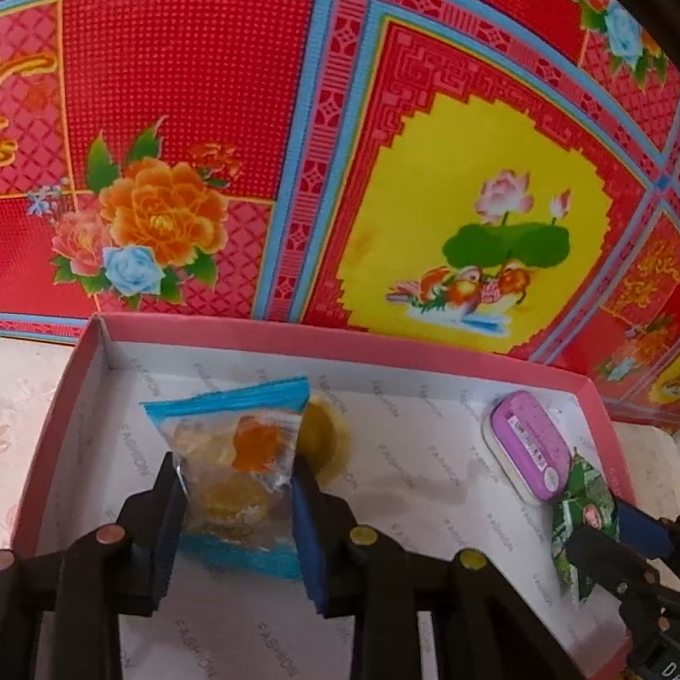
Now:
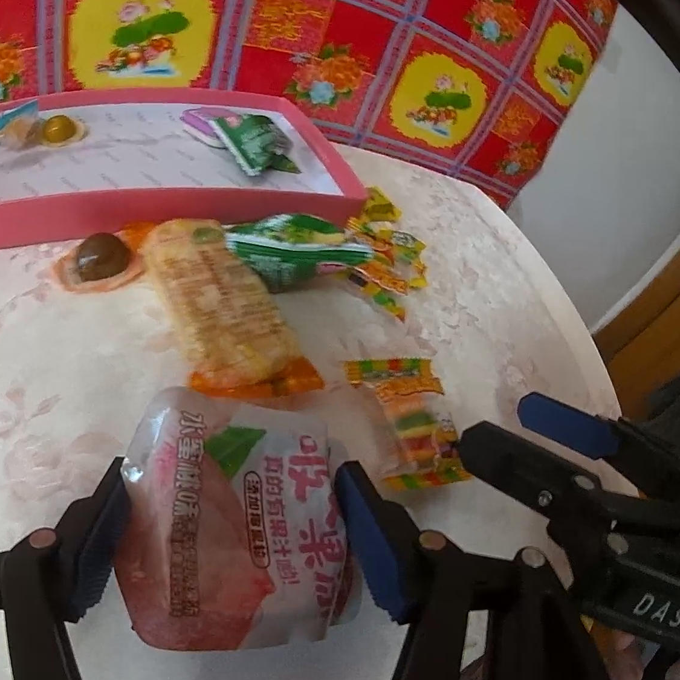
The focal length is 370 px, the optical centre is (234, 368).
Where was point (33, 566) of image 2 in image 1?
on the gripper
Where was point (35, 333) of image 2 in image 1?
out of view
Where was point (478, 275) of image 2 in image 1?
out of view
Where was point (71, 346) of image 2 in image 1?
out of view
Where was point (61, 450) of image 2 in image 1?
out of view
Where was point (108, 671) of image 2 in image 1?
out of view
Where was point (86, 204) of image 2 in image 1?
out of view
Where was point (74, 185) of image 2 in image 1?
hidden
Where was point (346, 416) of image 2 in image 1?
out of view
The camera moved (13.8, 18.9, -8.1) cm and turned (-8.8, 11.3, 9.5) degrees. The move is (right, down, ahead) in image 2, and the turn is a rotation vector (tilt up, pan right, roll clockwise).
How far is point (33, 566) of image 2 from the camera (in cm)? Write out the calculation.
In image 1: it moves with the camera, so can't triangulate
Estimated depth ≈ 6.2 cm
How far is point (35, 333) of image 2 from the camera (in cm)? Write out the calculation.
In image 1: out of view, so can't triangulate
Estimated depth ≈ 14.4 cm
